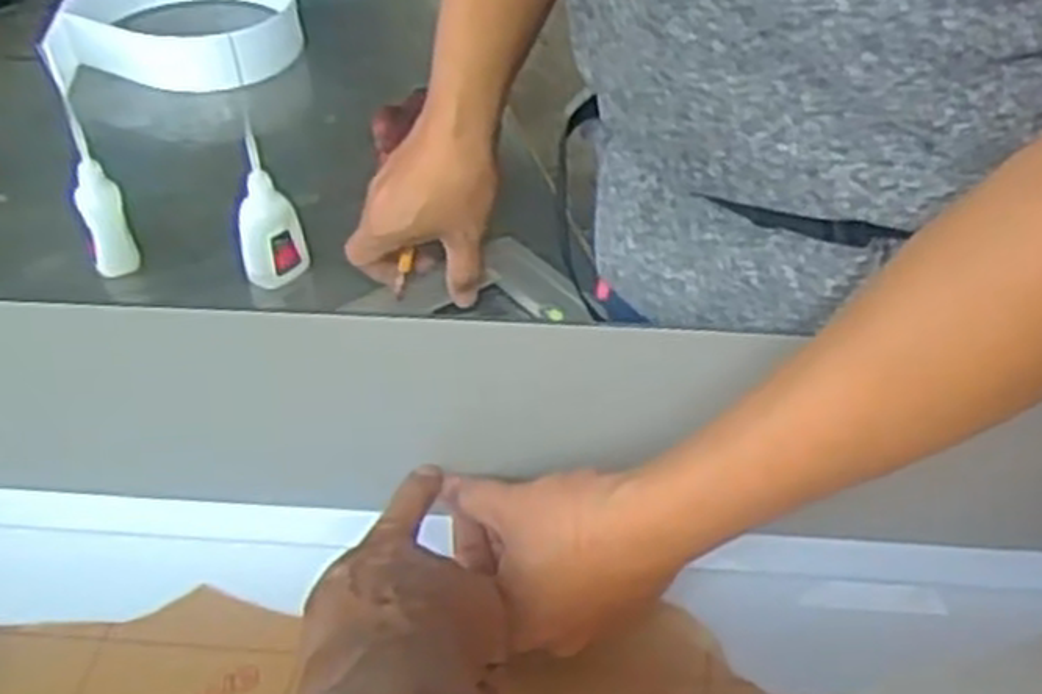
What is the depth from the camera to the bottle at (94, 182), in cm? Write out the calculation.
Opposite edges: (64, 96), (124, 276)
True span parallel to the image plane ≈ 12.7 cm
Span in the image = √((124 - 64)² + (276 - 96)²) = 190 px
Focal length ≈ 1180 px
Depth = focal length × true span / span in the image = 1180 × 12.7 / 190 = 78.9 cm
